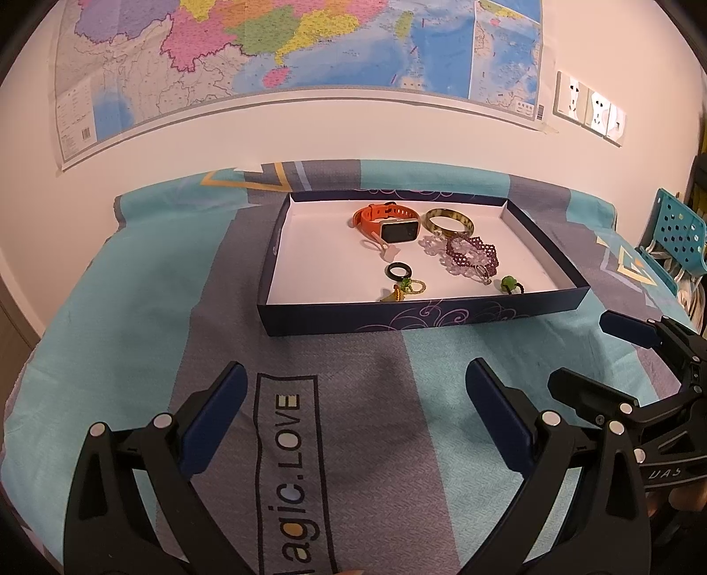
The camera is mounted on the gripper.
- Okay, the point at (404, 403) versus the point at (453, 61): which one's closer to the camera? Return JSON.
- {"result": "point at (404, 403)"}
- Please tell me the depth of the point at (375, 137) as seen from the camera. In cm, please. Return JSON.
- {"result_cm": 35.1}
- Please report the distance between the lens and the point at (541, 185). In cm, please. Return JSON.
- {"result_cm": 39.4}
- What's the length of the vector from the point at (404, 403) to the point at (375, 137)? In cm, please. Return JSON.
- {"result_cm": 34.7}
- Is it the case that the point at (331, 375) lies farther from the camera than the point at (331, 115)? Return JSON.
- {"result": false}
- Please compute the straight-line distance between the point at (541, 185) and the point at (290, 440). In cm, please. Return JSON.
- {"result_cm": 53.6}
- Length of the straight line joining the point at (453, 61) and the point at (331, 375)? In cm, please. Return JSON.
- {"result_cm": 42.2}
